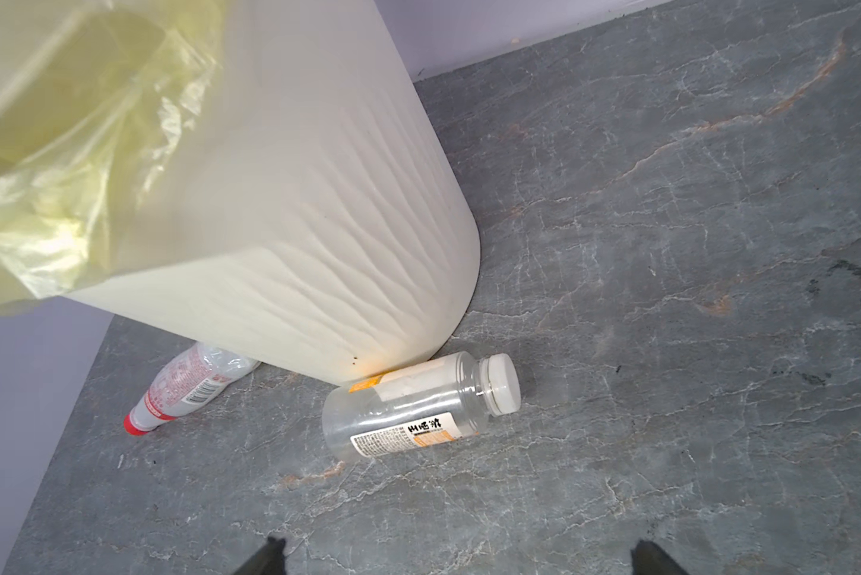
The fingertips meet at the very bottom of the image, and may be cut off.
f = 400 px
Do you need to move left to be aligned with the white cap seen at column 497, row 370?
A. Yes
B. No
B
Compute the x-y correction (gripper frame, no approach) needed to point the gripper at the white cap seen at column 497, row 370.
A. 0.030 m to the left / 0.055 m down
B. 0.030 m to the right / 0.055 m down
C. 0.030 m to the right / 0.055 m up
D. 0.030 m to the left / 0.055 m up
B
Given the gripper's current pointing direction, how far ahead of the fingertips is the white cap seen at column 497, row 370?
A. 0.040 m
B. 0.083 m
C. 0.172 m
C
